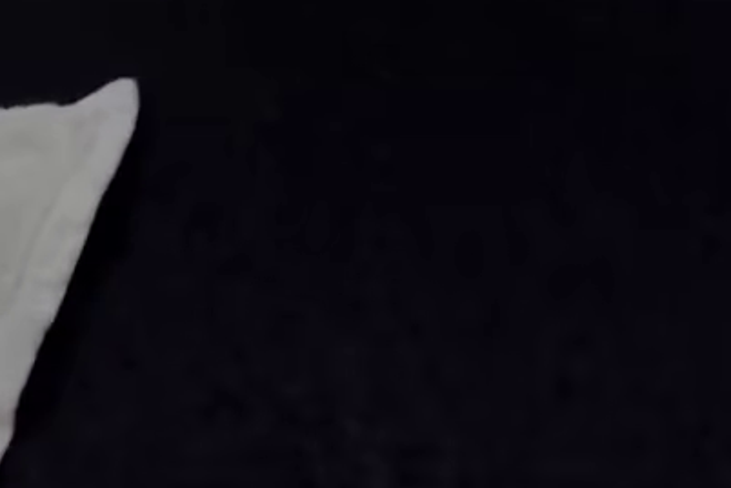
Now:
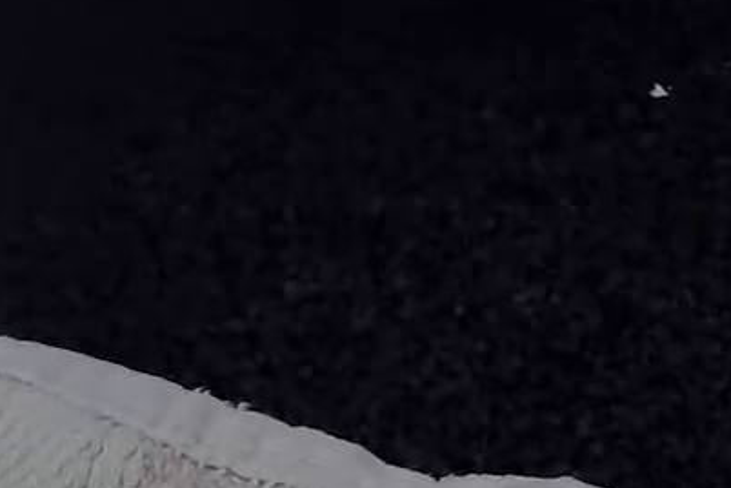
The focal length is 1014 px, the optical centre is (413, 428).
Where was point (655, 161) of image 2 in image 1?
[162, 4]
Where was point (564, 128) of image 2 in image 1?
[128, 5]
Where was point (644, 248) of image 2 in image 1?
[156, 29]
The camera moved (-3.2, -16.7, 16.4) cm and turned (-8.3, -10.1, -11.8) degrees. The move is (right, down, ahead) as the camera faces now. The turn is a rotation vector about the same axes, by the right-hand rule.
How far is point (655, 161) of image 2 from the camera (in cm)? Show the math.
In image 1: (162, 4)
Lens distortion: too large to triangulate
Depth by eye ≈ 13.6 cm
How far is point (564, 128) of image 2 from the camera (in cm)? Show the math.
In image 1: (128, 5)
Lens distortion: too large to triangulate
Depth by eye ≈ 14.0 cm
